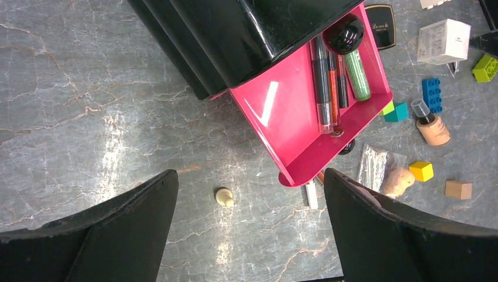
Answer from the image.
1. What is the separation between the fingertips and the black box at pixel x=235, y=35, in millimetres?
79 mm.
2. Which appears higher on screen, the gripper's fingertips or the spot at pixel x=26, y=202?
The gripper's fingertips.
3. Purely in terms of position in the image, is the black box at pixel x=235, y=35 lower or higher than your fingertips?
Higher.
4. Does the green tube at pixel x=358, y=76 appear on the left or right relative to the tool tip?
Right.
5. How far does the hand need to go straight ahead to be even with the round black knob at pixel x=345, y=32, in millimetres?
99 mm.
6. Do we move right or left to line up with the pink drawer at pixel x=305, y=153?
Right.
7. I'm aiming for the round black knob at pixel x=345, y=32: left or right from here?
Right.
